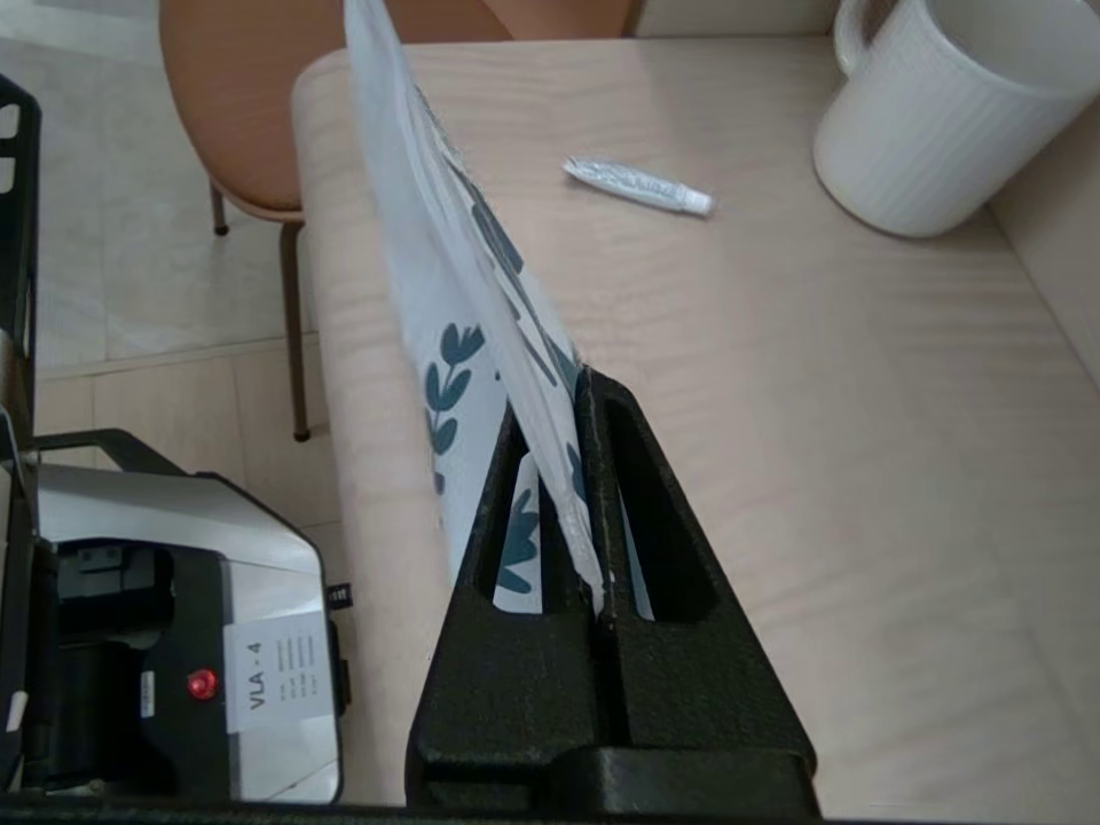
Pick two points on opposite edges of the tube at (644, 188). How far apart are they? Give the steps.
Real span ≈ 7.6 cm
Endpoints: (565, 162), (712, 211)
Span in the image = √((712 - 565)² + (211 - 162)²) = 155 px
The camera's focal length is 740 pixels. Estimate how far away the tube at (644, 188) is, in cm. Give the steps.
Distance = focal length × real span / span in the image = 740 × 7.6 / 155 = 36.3 cm
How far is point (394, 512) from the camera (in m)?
0.289
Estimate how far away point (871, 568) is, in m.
0.302
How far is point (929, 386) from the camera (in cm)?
34.6
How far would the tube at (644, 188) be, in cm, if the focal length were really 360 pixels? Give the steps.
Distance = focal length × real span / span in the image = 360 × 7.6 / 155 = 17.7 cm
